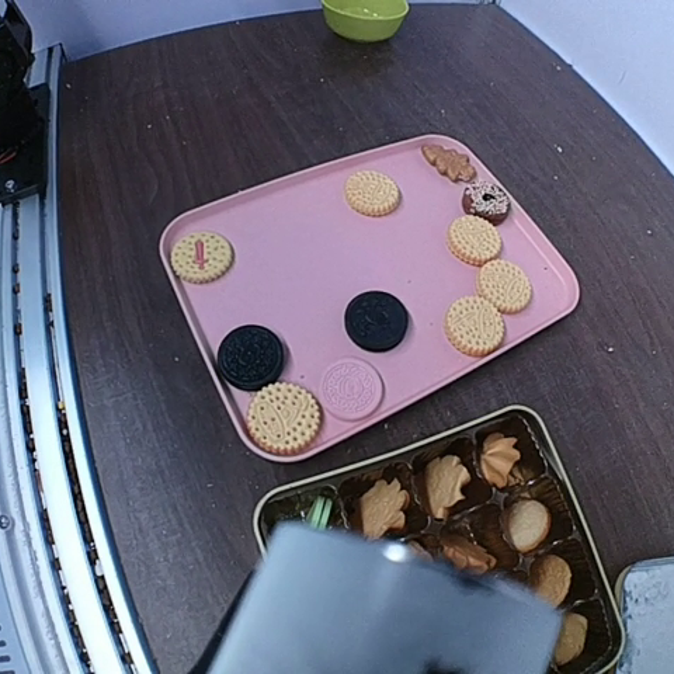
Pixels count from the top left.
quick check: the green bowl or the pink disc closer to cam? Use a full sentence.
Of the pink disc and the green bowl, the one nearer the lens is the pink disc.

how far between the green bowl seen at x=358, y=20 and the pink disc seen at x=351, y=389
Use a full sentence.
Going straight from the green bowl seen at x=358, y=20 to the pink disc seen at x=351, y=389 covers 0.44 m.

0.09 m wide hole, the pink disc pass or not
yes

